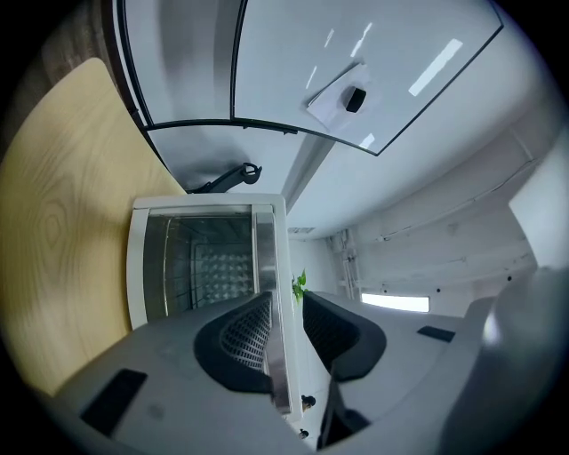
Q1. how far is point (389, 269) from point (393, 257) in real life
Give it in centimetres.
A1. 24.0 cm

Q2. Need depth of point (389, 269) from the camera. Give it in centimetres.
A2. 198.5 cm

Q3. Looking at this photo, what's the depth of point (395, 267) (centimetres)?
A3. 188.9 cm

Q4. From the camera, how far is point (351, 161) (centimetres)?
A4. 98.5 cm

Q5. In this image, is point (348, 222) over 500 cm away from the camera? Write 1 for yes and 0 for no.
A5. 0

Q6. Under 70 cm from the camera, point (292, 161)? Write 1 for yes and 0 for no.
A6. 0

